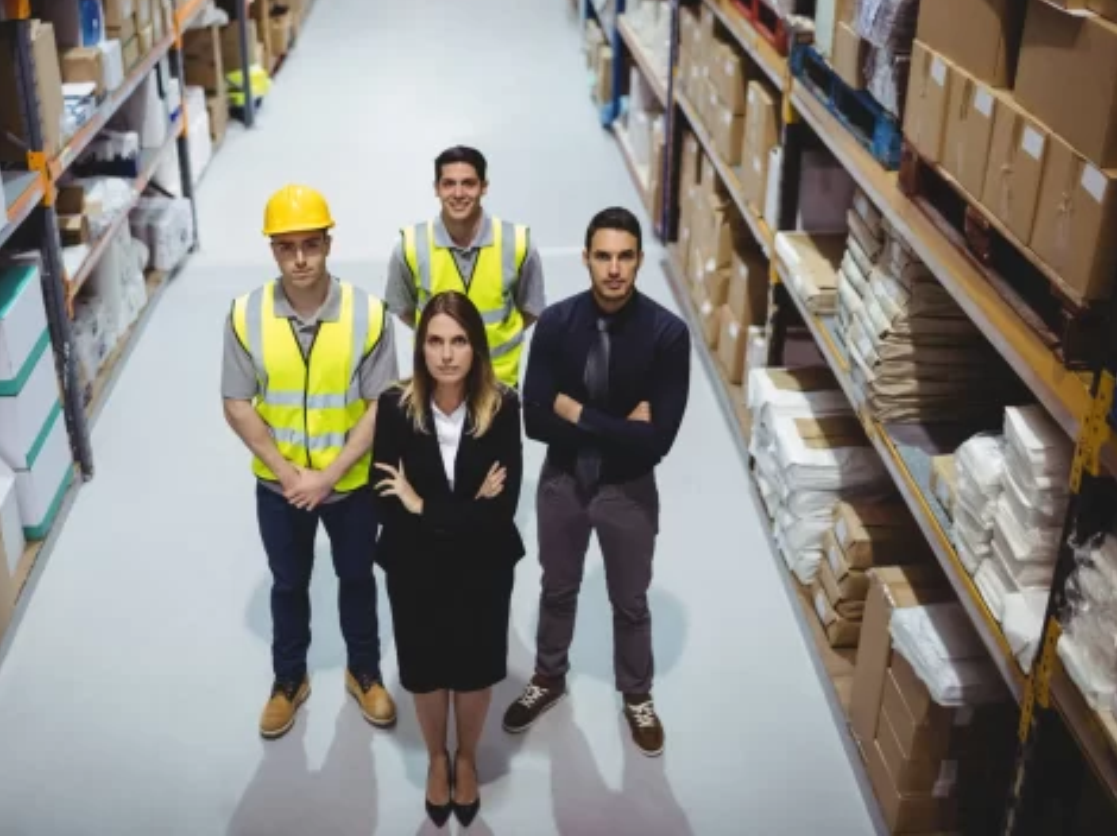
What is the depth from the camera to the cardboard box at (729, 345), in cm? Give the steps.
Opposite edges: (733, 313), (727, 381)
Real size across the view ≈ 29.9 cm
Apparent size = √((733 − 727)² + (381 − 313)²) = 68 px
Focal length ≈ 1240 px
Distance = focal length × real size ÷ apparent size = 1240 × 29.9 ÷ 68 = 545.2 cm
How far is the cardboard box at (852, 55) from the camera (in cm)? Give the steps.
Opposite edges: (839, 21), (860, 88)
Real size across the view ≈ 20.8 cm
Apparent size = √((860 − 839)² + (88 − 21)²) = 70 px
Distance = focal length × real size ÷ apparent size = 1240 × 20.8 ÷ 70 = 368.5 cm
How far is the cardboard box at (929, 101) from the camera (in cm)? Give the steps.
Opposite edges: (932, 49), (920, 156)
Real size across the view ≈ 26.7 cm
Apparent size = √((932 − 920)² + (156 − 49)²) = 108 px
Distance = focal length × real size ÷ apparent size = 1240 × 26.7 ÷ 108 = 306.6 cm
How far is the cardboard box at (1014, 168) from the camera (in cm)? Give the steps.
Opposite edges: (1003, 94), (1025, 243)
Real size across the view ≈ 31.6 cm
Apparent size = √((1025 − 1003)² + (243 − 94)²) = 151 px
Distance = focal length × real size ÷ apparent size = 1240 × 31.6 ÷ 151 = 259.5 cm
